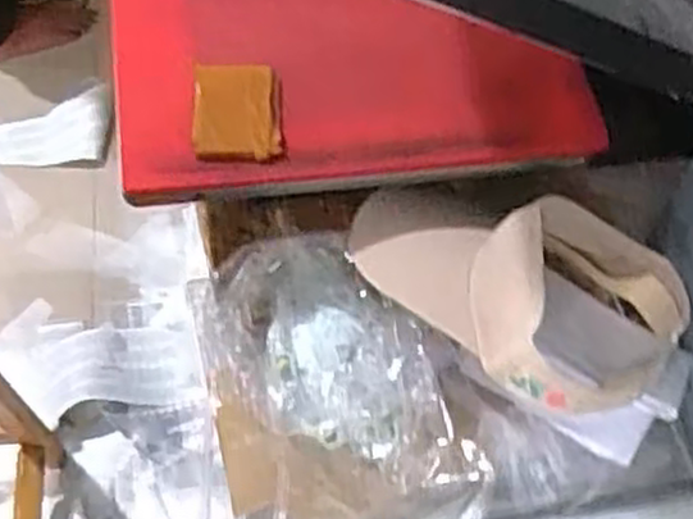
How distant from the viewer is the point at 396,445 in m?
0.71

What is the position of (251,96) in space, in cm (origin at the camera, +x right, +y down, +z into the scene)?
(-7.5, -12.8, 75.8)

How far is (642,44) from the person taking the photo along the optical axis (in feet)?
2.14

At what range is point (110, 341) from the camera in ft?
5.26

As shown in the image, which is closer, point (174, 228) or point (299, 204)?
point (299, 204)

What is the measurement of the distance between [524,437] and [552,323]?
0.295 feet

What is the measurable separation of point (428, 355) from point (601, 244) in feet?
0.55

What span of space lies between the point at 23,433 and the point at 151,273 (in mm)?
387

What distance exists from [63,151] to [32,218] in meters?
0.16

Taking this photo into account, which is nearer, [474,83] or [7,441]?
[474,83]

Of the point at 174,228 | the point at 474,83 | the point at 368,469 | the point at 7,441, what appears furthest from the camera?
the point at 174,228

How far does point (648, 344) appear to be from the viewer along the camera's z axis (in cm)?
74.5

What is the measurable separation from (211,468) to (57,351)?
348 mm

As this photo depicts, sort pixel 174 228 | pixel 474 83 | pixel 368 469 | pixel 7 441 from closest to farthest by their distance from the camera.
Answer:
pixel 368 469
pixel 474 83
pixel 7 441
pixel 174 228

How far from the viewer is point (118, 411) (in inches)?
59.08

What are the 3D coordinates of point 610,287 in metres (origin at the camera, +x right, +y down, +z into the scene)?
(0.218, 0.024, 0.798)

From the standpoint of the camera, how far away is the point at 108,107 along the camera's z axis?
1.89 metres

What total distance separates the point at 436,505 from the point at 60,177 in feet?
4.30

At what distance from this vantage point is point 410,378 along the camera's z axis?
72.8 cm

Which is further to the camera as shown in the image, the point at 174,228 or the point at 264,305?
the point at 174,228

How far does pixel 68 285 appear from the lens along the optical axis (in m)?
1.68

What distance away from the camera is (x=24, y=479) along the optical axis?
141.5 cm

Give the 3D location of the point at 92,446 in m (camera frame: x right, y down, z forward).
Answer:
(-0.398, 0.294, 1.479)
